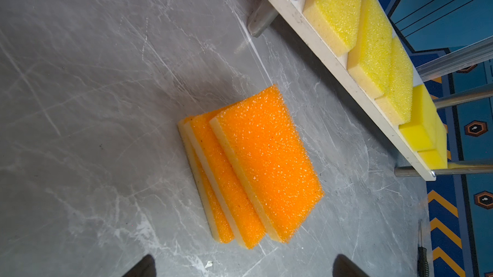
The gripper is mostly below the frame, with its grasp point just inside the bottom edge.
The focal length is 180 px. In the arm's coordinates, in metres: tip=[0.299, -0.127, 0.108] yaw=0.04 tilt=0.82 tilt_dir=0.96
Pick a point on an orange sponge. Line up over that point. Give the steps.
Orange sponge: pixel (217, 222)
Where the gripper would land: (186, 232)
Gap right in the image ≈ 0.023 m
Gap up in the image ≈ 0.008 m
Image right, in the arm's axes = (cos(yaw), sin(yaw)) = (cos(0.04), sin(0.04)) = (0.999, 0.040)
Image up, in the arm's axes = (-sin(yaw), cos(yaw)) = (-0.040, 0.999)
Move = gap right · image right + gap up · image up = 0.023 · (0.999, 0.040) + 0.008 · (-0.040, 0.999) = (0.023, 0.009) m
New position = tip + move = (0.299, -0.127) + (0.023, 0.009) = (0.322, -0.118) m
Distance to move = √(0.023² + 0.009²) = 0.025 m
Lined up already (within 0.02 m)? 0.025 ≥ 0.02, so no
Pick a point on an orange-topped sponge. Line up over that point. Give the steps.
Orange-topped sponge: pixel (254, 129)
Where the gripper would land: (186, 232)
Gap right in the image ≈ 0.032 m
Gap up in the image ≈ 0.083 m
Image right, in the arm's axes = (cos(yaw), sin(yaw)) = (cos(0.04), sin(0.04)) = (0.999, 0.040)
Image up, in the arm's axes = (-sin(yaw), cos(yaw)) = (-0.040, 0.999)
Move = gap right · image right + gap up · image up = 0.032 · (0.999, 0.040) + 0.083 · (-0.040, 0.999) = (0.029, 0.084) m
New position = tip + move = (0.299, -0.127) + (0.029, 0.084) = (0.328, -0.043) m
Distance to move = √(0.029² + 0.084²) = 0.089 m
Lined up already (within 0.02 m)? 0.089 ≥ 0.02, so no
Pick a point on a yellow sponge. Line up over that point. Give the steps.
Yellow sponge: pixel (369, 56)
Where the gripper would land: (186, 232)
Gap right in the image ≈ 0.189 m
Gap up in the image ≈ 0.190 m
Image right, in the arm's axes = (cos(yaw), sin(yaw)) = (cos(0.04), sin(0.04)) = (0.999, 0.040)
Image up, in the arm's axes = (-sin(yaw), cos(yaw)) = (-0.040, 0.999)
Move = gap right · image right + gap up · image up = 0.189 · (0.999, 0.040) + 0.190 · (-0.040, 0.999) = (0.181, 0.197) m
New position = tip + move = (0.299, -0.127) + (0.181, 0.197) = (0.480, 0.070) m
Distance to move = √(0.181² + 0.197²) = 0.268 m
Lined up already (within 0.02 m)? 0.268 ≥ 0.02, so no
